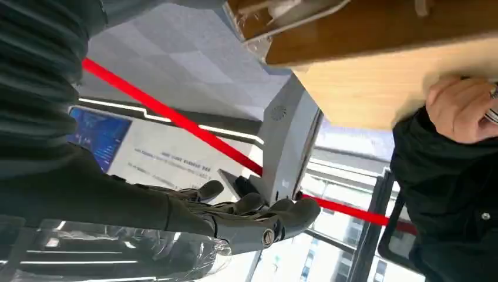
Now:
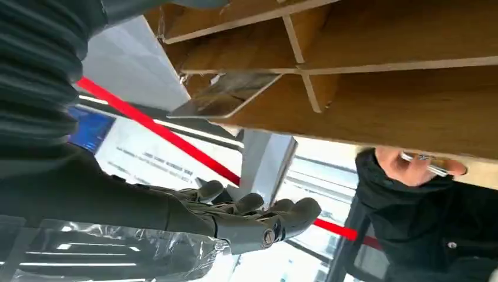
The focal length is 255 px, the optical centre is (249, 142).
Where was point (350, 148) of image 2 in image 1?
[388, 121]
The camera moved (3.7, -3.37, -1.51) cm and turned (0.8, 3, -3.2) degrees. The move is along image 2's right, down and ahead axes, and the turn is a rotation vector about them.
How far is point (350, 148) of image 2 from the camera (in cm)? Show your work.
Same point in image 1: (388, 121)
Lens distortion: small
Corrected for the turn = (388, 121) rotated by (-0.8, -3, 3.2) degrees = (372, 132)
Parallax in x = 372 - 350 = 22 px
Pixels from centre = 372 - 249 = 123 px
Depth = (focal length · move right - pixels from centre · move ahead) / parallax = (255 · 3.7 - 123 · (-1.51)) / 22 = (943.5 - (-185.73)) / 22 = 1129.23 / 22 = 51.3 cm
